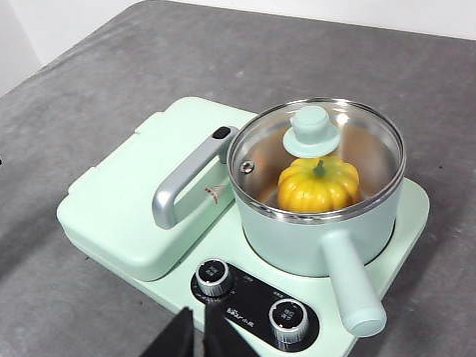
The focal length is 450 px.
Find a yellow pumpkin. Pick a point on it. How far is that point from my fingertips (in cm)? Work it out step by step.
Where the fingertips would meet: pixel (200, 321), depth: about 12.3 cm
Yellow pumpkin: pixel (322, 184), depth: about 43.5 cm
Ahead = object depth - fingertip depth = 43.5 - 12.3 = 31.2 cm
Right of the fingertips: about 12.1 cm
Down from the fingertips: about -5.8 cm
Total distance = sqrt(ahead^2 + right^2 + down^2) = sqrt(31.2^2 + 12.1^2 + (-5.8)^2) = 34.0 cm
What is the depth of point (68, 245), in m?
0.607
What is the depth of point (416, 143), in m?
0.589
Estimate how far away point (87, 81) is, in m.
0.893
